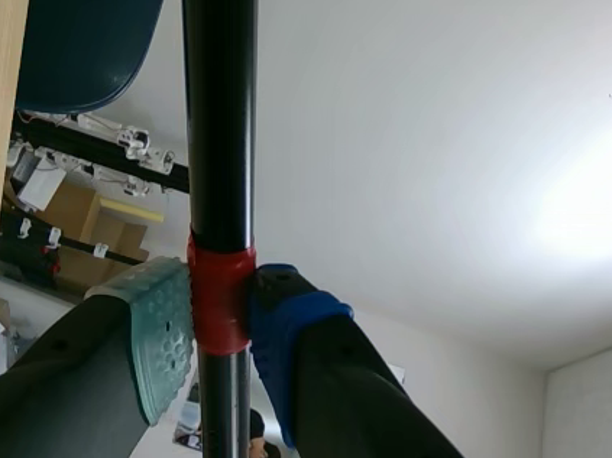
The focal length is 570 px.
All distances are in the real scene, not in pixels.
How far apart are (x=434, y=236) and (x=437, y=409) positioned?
974 millimetres

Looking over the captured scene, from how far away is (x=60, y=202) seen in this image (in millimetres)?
2059

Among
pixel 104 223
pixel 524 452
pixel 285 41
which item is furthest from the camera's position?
pixel 524 452

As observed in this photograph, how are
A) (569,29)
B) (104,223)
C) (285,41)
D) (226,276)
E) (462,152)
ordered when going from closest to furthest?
(226,276), (569,29), (285,41), (462,152), (104,223)

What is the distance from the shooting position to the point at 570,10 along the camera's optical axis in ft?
3.925

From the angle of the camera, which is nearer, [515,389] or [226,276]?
[226,276]

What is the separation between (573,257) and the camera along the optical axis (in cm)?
189.2

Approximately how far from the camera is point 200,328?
122mm

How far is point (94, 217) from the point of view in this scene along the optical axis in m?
2.190

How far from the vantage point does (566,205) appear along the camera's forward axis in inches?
66.45

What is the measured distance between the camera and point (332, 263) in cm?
230.6

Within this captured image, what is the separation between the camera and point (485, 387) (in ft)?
8.570

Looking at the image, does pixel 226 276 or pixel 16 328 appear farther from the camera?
pixel 16 328

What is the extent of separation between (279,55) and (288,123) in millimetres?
248

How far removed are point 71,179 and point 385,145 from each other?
3.863 ft

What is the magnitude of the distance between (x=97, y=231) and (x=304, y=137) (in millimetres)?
994

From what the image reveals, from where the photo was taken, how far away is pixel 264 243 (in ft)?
7.543

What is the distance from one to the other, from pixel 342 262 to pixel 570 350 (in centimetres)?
106.7

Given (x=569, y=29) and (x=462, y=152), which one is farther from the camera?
(x=462, y=152)

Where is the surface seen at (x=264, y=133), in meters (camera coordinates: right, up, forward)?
(-0.130, 0.288, 1.741)

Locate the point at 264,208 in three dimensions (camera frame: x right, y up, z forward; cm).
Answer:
(-15.6, 7.3, 209.0)

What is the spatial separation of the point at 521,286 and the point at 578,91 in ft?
3.089

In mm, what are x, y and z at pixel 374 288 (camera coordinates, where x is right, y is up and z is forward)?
(283, -252, 2399)
